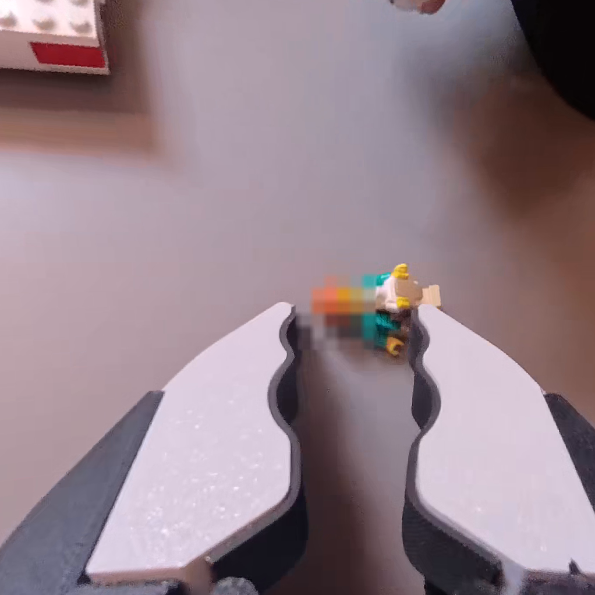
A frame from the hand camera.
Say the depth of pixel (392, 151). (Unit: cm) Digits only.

17.1

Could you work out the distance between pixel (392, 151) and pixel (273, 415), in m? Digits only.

0.119

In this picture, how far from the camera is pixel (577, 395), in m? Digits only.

0.160

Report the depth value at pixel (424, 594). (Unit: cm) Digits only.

13.3

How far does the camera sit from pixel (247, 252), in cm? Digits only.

15.2

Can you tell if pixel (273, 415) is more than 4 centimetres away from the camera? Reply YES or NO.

YES

